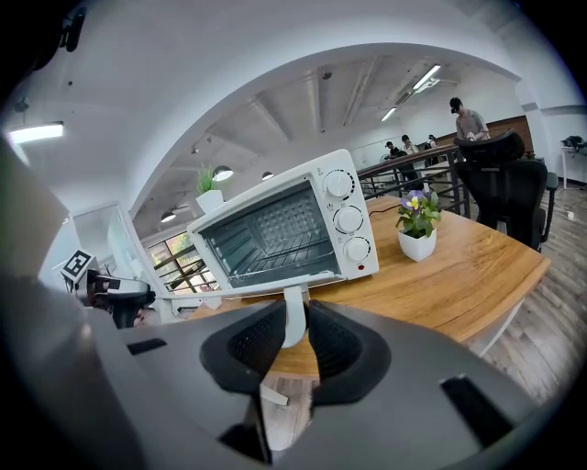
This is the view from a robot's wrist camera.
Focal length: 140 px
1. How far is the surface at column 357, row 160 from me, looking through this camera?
That's 4.99m.
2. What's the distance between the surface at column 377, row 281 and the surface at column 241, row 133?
Just about 4.72m.
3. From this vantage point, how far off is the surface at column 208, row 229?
Approximately 0.33m.
